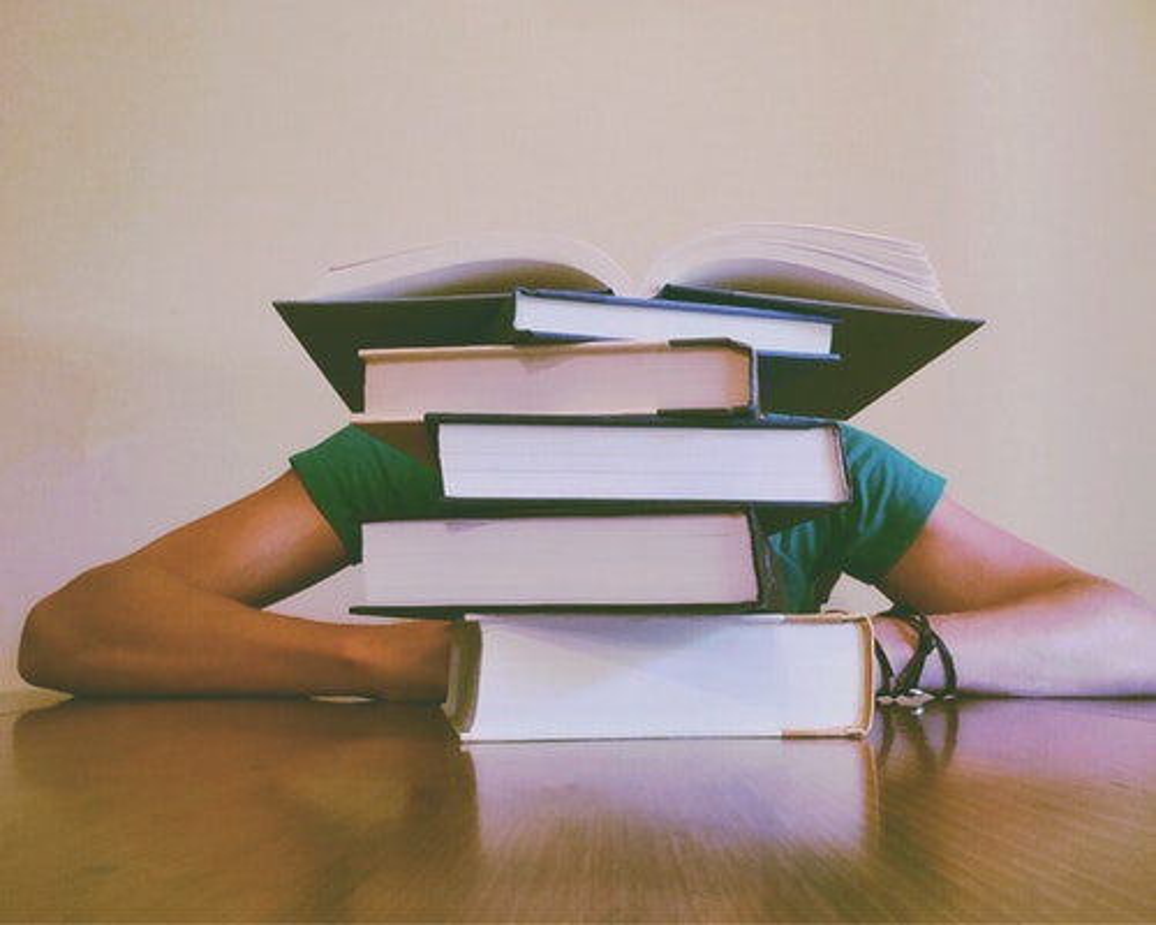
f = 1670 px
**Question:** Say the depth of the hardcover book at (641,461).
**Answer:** 67.5 centimeters

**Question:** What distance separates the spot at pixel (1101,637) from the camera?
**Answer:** 95.6 centimeters

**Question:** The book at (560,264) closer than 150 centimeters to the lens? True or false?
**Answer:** true

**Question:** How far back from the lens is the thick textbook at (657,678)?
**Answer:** 67.2 centimeters

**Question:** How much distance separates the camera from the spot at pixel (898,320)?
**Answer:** 71.5 centimeters

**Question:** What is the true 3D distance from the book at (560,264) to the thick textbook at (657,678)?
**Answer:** 17.4 centimeters

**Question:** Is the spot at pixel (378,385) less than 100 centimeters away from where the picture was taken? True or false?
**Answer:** true

